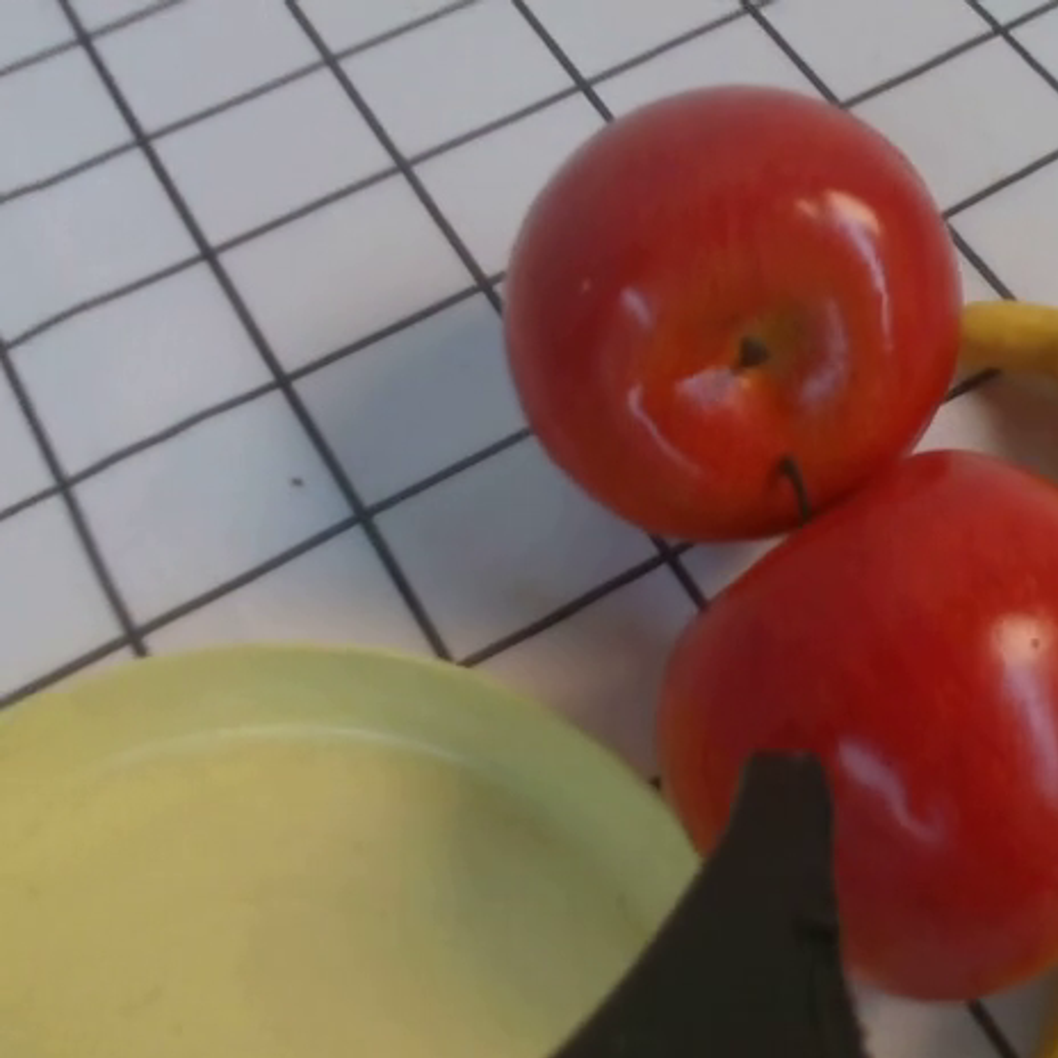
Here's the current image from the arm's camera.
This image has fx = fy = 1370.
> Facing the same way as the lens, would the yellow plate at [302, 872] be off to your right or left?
left
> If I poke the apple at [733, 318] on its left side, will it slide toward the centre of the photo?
no
